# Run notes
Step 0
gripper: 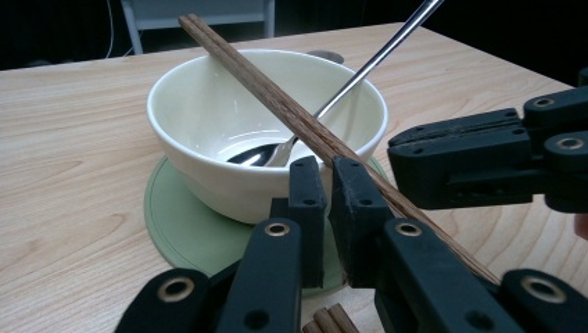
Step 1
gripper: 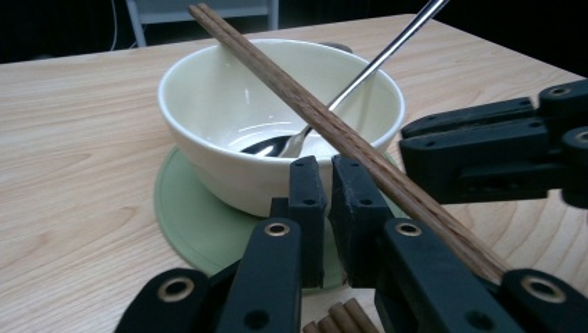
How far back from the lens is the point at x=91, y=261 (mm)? 149
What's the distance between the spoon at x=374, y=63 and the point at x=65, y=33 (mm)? 1861
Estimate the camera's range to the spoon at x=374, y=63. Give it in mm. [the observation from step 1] 174
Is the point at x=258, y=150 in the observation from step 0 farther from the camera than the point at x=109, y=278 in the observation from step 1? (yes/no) Yes
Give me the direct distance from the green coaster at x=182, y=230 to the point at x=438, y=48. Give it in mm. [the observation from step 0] 444
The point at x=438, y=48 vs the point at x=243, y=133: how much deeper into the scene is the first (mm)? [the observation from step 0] 232
